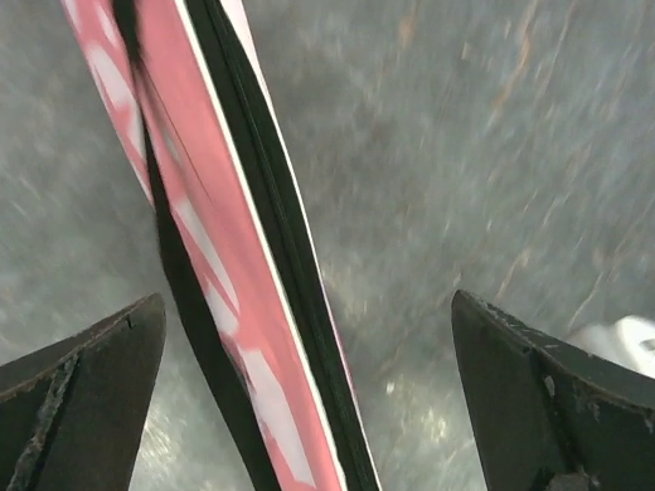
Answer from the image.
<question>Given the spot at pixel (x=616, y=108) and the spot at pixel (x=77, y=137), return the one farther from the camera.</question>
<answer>the spot at pixel (x=616, y=108)</answer>
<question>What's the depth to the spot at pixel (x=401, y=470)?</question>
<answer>0.39 m</answer>
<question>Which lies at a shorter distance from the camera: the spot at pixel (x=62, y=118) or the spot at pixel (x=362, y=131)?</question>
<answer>the spot at pixel (x=62, y=118)</answer>
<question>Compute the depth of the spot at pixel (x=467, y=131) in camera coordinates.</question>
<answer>0.42 m</answer>
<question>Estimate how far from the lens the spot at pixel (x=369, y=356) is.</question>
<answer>0.38 m</answer>
